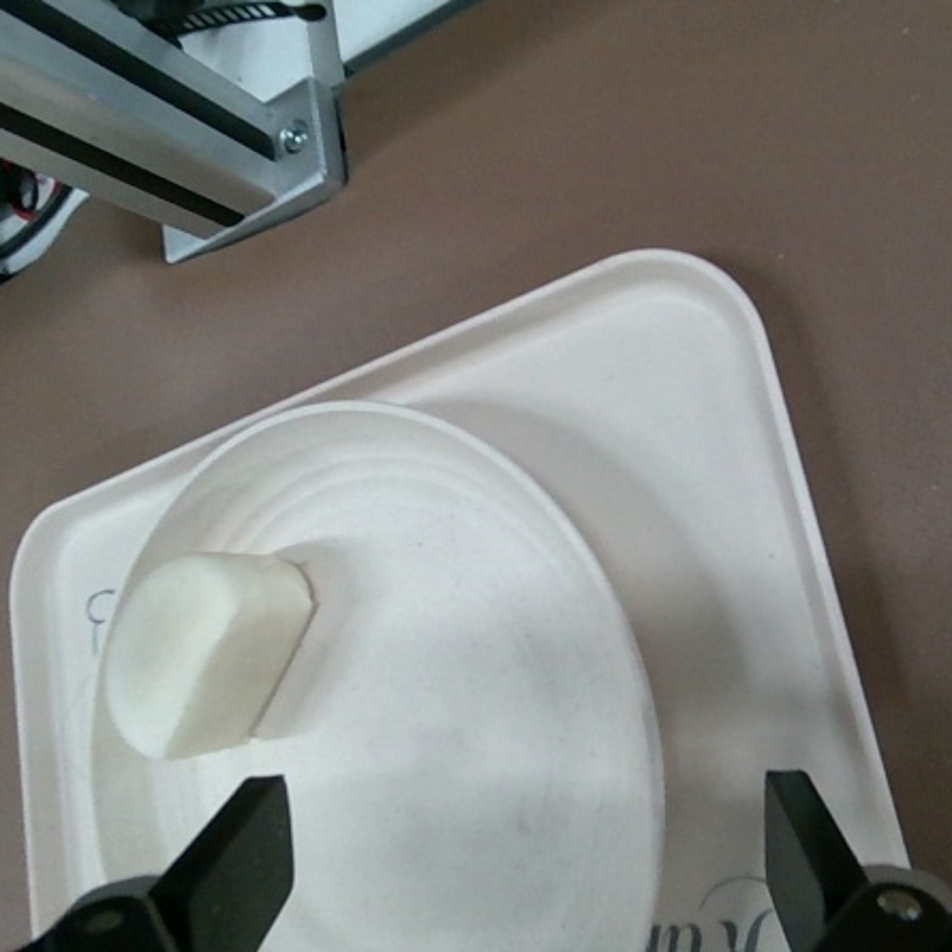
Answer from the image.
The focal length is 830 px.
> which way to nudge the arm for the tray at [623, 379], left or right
right
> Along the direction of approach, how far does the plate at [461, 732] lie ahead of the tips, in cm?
about 7 centimeters
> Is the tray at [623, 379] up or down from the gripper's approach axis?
up
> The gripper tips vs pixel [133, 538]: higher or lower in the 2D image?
lower
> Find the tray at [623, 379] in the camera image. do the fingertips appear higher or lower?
lower
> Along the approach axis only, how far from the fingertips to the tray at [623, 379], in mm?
about 66 millimeters
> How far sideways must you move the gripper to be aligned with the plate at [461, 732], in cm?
2 centimeters to the left
